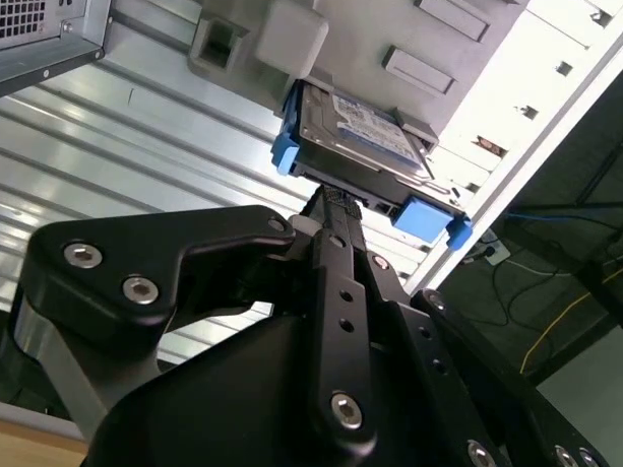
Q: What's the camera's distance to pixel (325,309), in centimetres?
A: 8.5 cm
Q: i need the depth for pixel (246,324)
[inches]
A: 19.2 in
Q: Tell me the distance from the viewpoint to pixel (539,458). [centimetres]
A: 8.0 cm
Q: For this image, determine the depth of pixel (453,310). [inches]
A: 4.6 in
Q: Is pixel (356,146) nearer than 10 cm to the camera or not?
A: no
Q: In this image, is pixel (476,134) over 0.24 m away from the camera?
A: yes
